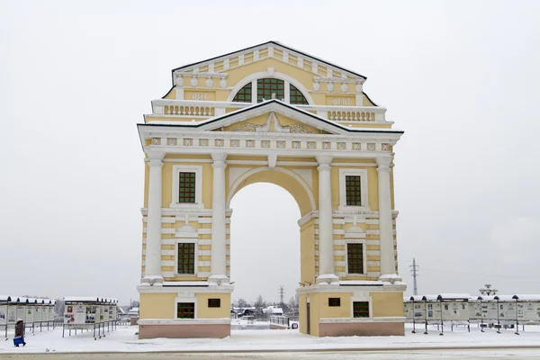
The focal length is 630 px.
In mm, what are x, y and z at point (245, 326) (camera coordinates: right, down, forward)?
(-2321, 13715, 59281)

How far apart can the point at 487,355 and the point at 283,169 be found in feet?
63.3

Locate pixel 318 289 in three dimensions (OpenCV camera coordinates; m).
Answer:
(2.95, 6.70, 38.72)

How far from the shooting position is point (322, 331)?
37906 mm

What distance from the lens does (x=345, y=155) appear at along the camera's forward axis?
4050cm

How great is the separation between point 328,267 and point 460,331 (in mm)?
11253

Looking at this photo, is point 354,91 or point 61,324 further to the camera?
point 61,324

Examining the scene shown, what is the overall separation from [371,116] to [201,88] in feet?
38.0

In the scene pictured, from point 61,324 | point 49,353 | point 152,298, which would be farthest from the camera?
point 61,324

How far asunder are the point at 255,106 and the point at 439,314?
19.2 m

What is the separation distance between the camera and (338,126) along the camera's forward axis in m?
40.2

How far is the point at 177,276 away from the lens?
125ft

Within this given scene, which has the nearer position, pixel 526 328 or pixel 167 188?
pixel 167 188

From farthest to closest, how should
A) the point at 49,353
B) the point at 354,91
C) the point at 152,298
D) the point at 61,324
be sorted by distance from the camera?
the point at 61,324
the point at 354,91
the point at 152,298
the point at 49,353

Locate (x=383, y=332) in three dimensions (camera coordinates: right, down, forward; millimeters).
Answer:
(6900, 9246, 38312)

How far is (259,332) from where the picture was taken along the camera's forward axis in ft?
146

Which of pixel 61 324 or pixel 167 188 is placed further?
pixel 61 324

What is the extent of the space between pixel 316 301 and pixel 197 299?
7453mm

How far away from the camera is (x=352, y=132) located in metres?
40.4

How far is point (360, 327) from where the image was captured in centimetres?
3812

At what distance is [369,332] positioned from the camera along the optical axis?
3822 cm

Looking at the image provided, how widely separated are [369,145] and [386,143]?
1.16 meters

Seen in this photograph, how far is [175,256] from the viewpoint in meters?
38.3
